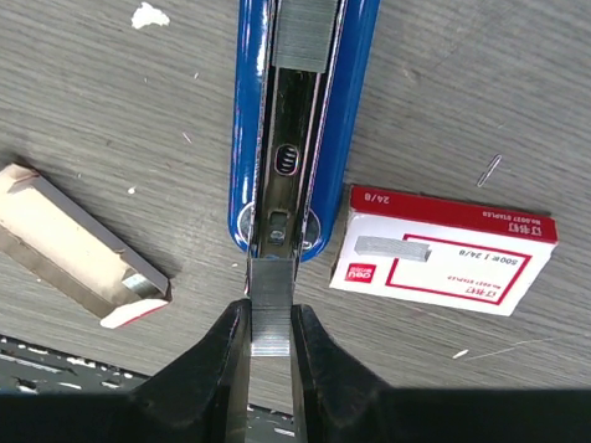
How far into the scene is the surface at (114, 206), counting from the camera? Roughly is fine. 180 mm
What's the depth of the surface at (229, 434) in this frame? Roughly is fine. 74 mm
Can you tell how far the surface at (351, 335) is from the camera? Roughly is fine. 220 mm
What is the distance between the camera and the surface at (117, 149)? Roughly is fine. 163 mm
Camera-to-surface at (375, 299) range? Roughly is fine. 202 mm
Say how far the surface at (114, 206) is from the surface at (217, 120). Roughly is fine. 57 mm
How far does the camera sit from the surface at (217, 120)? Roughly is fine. 153 mm
